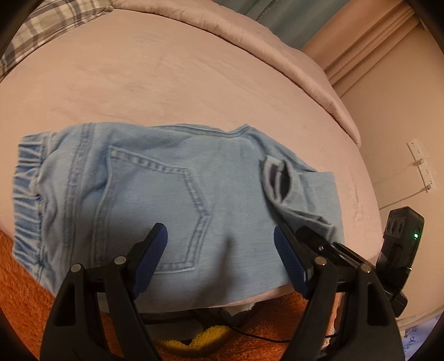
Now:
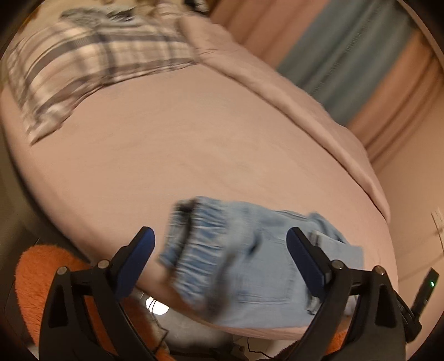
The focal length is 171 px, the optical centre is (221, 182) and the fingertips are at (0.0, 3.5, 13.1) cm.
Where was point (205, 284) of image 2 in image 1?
[37, 251]
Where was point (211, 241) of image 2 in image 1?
[28, 191]
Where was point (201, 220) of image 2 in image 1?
[20, 165]
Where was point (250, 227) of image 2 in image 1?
[84, 155]
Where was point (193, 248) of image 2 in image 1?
[15, 204]
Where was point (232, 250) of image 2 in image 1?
[54, 196]
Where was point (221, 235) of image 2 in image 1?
[35, 176]
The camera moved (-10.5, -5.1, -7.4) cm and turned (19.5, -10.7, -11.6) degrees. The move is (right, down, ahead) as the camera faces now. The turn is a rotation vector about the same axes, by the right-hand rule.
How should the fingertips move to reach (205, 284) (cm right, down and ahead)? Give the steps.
Match in image 1: (37, 251)
Lens distortion: too large to triangulate
Estimated depth ~ 13.7 cm
Right of the camera ~ -1.5 cm
Down from the camera ~ 9.5 cm
Offset = (right, down, depth) - fingertips = (-1.5, 9.5, 13.7) - (0.0, 3.5, 13.1) = (-1.5, 6.0, 0.6) cm
If I closed now, would that point be between the fingertips? no
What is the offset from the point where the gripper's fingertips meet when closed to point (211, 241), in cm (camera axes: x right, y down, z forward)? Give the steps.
Match in image 1: (28, 191)
Lens distortion: too large to triangulate
Estimated depth ~ 15.7 cm
Right of the camera ~ -1.0 cm
Down from the camera ~ 5.7 cm
Offset = (right, down, depth) - fingertips = (-1.0, 5.7, 15.7) - (0.0, 3.5, 13.1) = (-1.0, 2.2, 2.6) cm
If I closed now, would that point be between the fingertips? no
